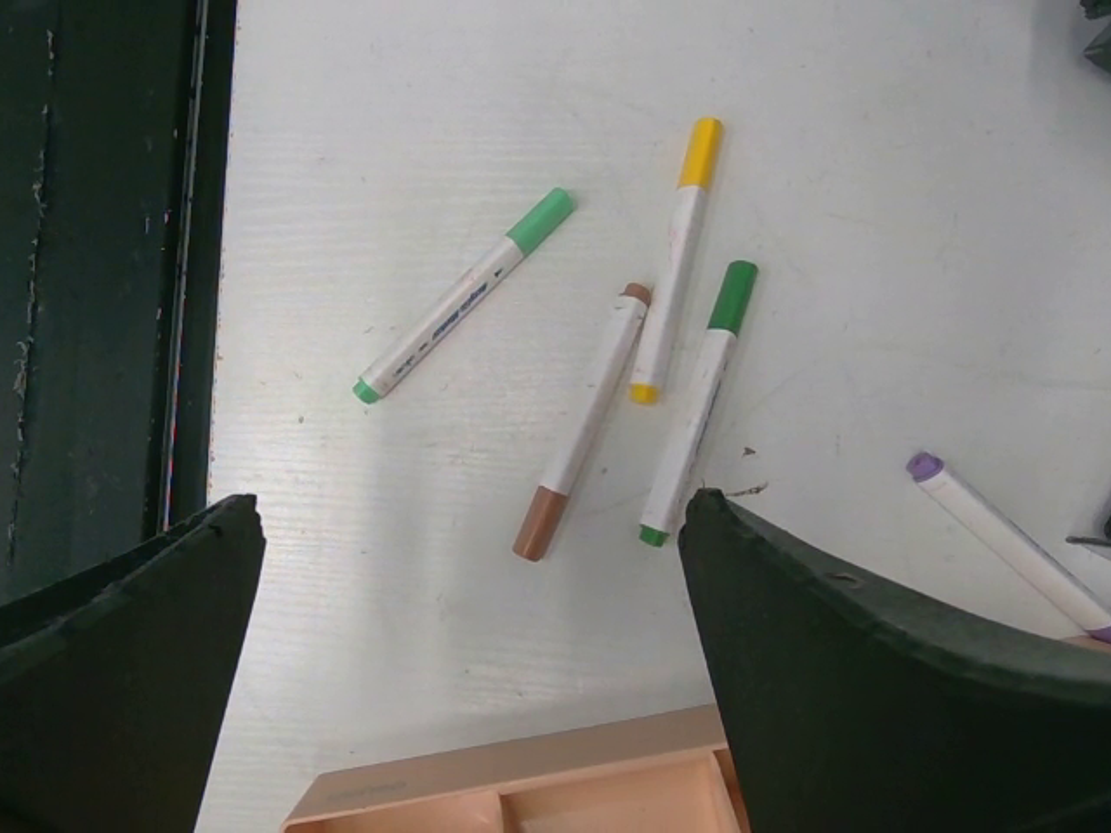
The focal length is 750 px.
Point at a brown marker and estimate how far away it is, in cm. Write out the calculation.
Position in the image: (559, 476)
Endpoints: (527, 557), (640, 284)
Span in pixels = √((640 - 527)² + (557 - 284)²) = 295 px
Physical span ≈ 12.2 cm
Depth = focal length · physical span / span in pixels = 750 · 12.2 / 295 = 31.0 cm
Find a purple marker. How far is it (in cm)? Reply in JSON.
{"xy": [959, 498], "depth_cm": 30.2}
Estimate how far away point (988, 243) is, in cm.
30.9
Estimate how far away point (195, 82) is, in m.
0.34
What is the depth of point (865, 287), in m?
0.31
